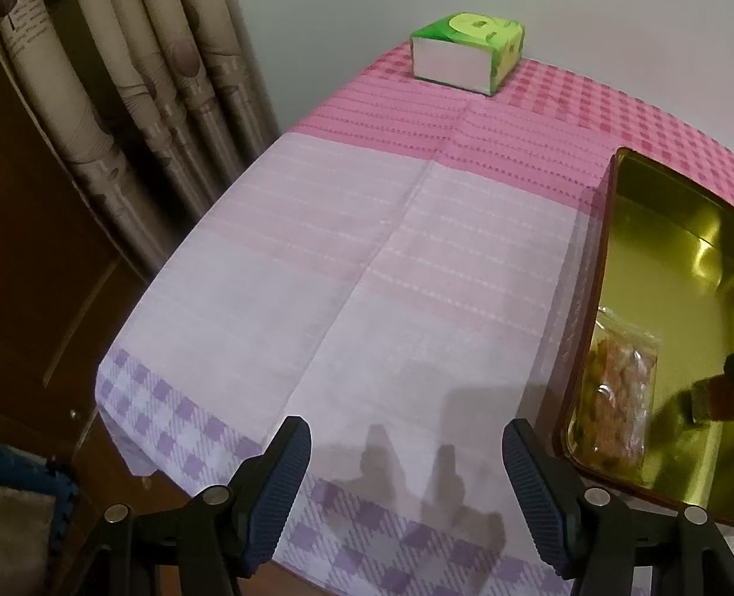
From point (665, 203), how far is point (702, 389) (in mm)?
157

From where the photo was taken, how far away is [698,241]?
210mm

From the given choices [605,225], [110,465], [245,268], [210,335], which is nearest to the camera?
[605,225]

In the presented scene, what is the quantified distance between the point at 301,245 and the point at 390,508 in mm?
174

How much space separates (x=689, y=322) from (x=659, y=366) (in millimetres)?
51

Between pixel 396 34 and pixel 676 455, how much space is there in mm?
619

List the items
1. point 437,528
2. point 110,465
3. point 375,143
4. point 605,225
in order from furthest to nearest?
point 110,465 > point 375,143 > point 605,225 > point 437,528

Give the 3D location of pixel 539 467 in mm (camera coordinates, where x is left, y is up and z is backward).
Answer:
(-43, -42, -77)

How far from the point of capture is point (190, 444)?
183mm

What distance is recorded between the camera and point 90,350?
70.1cm

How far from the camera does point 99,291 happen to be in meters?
0.737

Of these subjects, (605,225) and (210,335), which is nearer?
(605,225)

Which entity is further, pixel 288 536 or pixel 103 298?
pixel 103 298

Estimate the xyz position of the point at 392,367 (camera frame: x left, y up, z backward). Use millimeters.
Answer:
(-14, -38, -195)

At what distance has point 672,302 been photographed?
0.188 m

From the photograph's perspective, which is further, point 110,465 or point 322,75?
point 110,465

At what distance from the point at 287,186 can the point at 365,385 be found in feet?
0.579

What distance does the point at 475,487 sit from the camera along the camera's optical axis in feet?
0.512

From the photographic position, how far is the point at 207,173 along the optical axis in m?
0.697

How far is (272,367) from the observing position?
20.3cm

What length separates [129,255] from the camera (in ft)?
2.019

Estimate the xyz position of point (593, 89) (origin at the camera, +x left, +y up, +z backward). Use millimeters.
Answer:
(-276, 276, -344)

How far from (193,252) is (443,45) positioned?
310 millimetres
